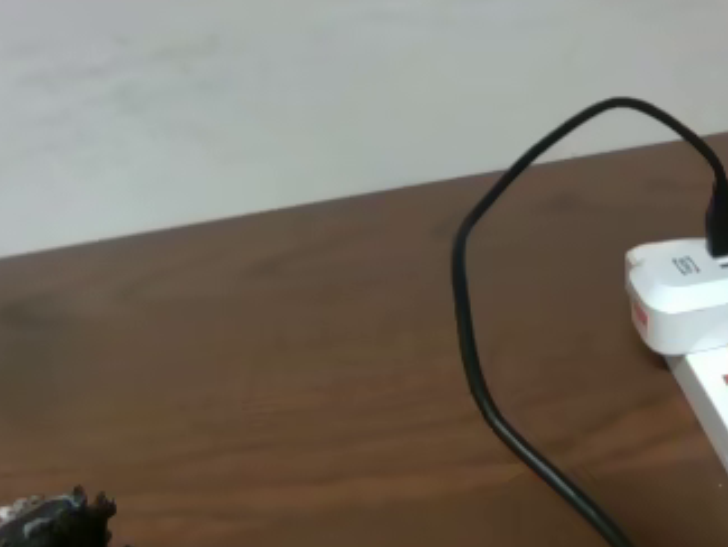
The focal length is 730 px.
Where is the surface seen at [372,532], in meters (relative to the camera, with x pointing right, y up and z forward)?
(0.005, -0.109, 0.306)

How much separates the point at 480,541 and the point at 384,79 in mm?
394

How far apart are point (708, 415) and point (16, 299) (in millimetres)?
511

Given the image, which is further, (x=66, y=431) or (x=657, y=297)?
(x=66, y=431)

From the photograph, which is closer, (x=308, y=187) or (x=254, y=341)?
(x=254, y=341)

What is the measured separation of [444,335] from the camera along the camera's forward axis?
415 millimetres

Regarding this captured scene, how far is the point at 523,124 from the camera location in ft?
1.943

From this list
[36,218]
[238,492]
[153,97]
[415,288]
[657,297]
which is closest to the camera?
[657,297]

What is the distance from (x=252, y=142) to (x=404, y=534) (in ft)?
1.290

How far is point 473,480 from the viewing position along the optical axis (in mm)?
316

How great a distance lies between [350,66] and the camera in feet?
1.893

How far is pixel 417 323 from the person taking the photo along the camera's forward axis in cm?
43.0

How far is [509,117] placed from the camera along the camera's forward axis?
1.934 ft

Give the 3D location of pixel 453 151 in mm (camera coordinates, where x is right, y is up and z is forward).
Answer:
(77, 102, 606)

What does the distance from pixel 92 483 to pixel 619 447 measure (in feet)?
0.852

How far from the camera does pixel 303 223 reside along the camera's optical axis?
0.595 m

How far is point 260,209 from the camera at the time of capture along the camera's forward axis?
2.100 ft
